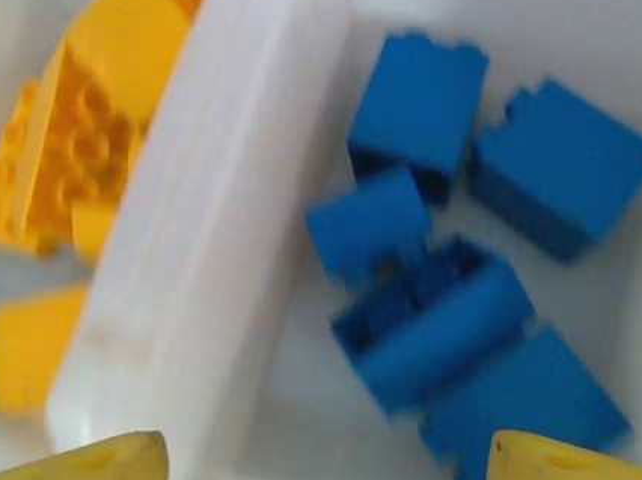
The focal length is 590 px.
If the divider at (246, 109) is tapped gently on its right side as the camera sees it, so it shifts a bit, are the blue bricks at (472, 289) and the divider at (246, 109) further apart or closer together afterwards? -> further apart
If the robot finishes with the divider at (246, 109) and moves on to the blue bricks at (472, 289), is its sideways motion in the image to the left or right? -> right
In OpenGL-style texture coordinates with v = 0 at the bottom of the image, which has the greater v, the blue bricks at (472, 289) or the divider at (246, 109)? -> the divider
